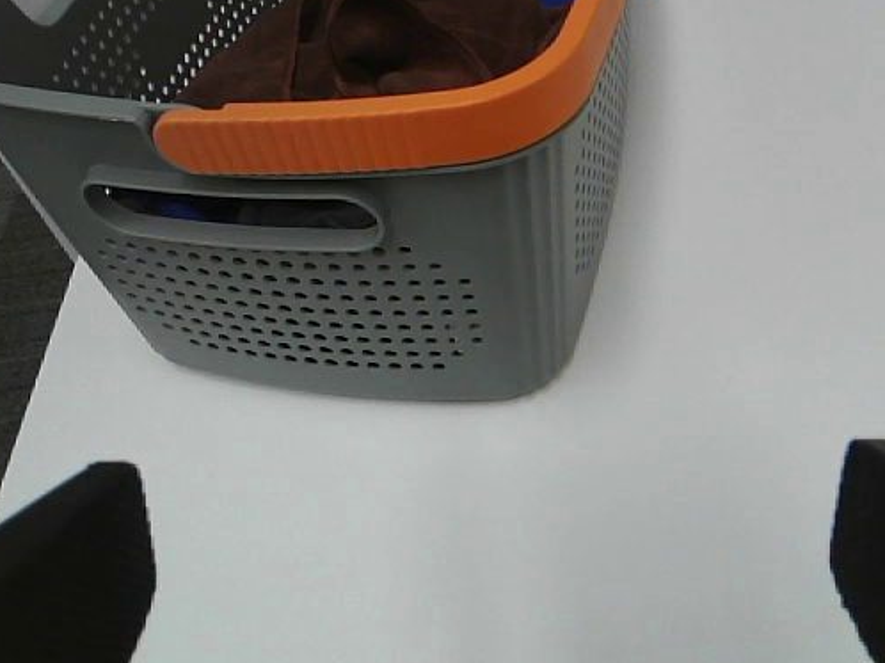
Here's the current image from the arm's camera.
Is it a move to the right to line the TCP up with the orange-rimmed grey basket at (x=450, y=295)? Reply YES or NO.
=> NO
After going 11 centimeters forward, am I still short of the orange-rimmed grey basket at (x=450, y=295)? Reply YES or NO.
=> YES
